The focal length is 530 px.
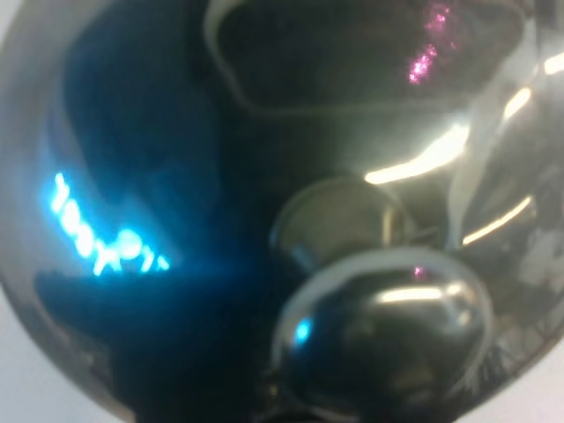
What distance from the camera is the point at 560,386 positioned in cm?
26.0
